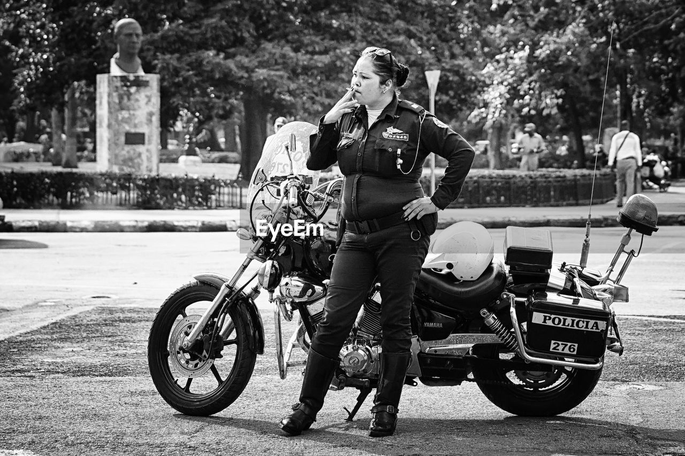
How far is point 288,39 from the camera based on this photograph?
28.1m

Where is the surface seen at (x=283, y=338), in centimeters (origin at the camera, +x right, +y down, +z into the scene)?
(-42, 79, 713)

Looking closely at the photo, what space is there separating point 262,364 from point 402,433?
1.77 metres

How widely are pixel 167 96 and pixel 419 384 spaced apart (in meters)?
23.2

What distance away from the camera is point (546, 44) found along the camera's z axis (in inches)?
1110

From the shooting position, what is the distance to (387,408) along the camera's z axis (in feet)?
15.3

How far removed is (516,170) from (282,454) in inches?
1005

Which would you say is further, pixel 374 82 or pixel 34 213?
pixel 34 213

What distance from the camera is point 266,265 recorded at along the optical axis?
4.81 metres

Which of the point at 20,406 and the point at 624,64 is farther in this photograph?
the point at 624,64

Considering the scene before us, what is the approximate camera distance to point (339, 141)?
473cm

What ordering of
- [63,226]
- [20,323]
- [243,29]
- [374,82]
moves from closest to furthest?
[374,82] < [20,323] < [63,226] < [243,29]

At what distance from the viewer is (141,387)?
5.70 metres

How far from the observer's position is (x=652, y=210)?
512 cm

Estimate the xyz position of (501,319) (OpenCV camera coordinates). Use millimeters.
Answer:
(792, 458, 4949)

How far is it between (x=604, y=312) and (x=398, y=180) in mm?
1209

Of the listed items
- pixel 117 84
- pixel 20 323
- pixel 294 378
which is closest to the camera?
pixel 294 378

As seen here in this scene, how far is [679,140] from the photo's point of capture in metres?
59.4

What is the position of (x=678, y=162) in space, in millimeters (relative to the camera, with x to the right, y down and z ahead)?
(13725, -2664, 40594)

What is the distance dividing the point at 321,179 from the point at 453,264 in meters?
17.1

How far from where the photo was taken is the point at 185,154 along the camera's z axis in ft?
192

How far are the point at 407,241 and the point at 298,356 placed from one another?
211 centimetres

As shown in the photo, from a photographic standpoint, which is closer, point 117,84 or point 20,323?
point 20,323
